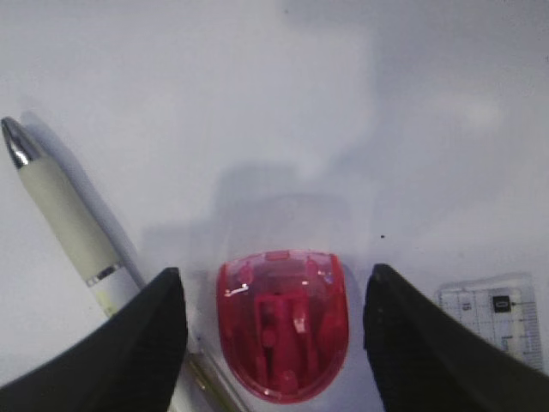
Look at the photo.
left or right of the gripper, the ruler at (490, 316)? right
